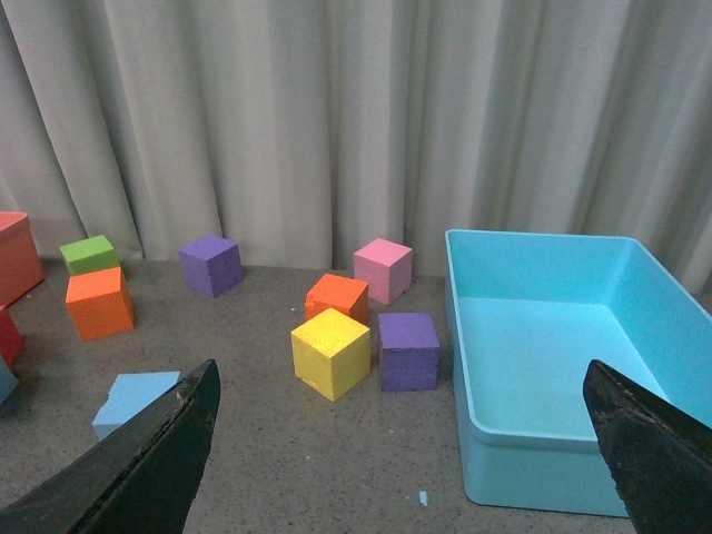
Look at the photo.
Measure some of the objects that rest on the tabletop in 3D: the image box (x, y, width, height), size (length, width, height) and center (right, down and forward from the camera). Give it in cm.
yellow cube: [291, 308, 79, 94], [5.9, 5.9, 6.4], [-2.5, 9.6, 46.7] cm
purple cube: [378, 313, 63, 79], [6.0, 5.4, 6.3], [5.3, 9.3, 47.1] cm

